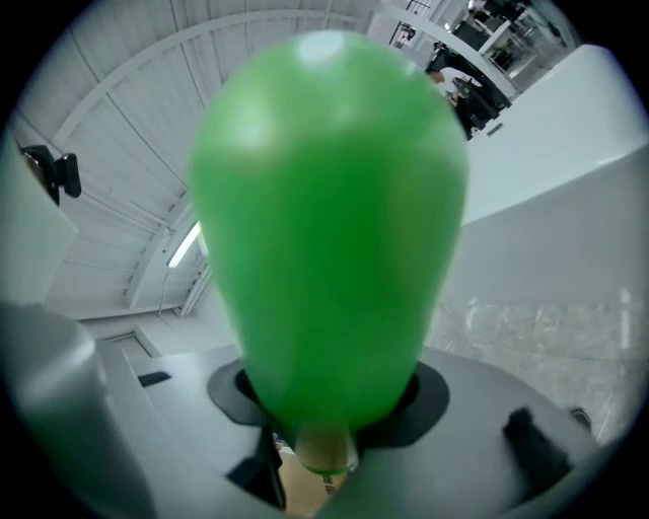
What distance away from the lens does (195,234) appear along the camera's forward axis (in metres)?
1.879

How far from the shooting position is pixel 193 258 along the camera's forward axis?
2521mm

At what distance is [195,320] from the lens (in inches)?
104.13

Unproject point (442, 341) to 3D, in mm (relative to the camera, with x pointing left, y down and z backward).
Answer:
(-693, 495, -729)

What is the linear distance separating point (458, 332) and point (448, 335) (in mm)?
68

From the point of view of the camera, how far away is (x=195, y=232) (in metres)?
1.865

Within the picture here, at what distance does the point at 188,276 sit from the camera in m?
2.616

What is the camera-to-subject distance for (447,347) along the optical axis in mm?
673

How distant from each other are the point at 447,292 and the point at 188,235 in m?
2.971

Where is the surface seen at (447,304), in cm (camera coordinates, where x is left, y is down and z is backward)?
(-81.3, 30.9, -85.9)

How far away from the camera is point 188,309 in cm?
245.2

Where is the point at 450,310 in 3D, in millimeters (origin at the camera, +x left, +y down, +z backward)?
(-801, 336, -811)

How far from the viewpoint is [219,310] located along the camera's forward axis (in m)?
2.921

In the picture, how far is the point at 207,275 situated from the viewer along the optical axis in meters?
2.615
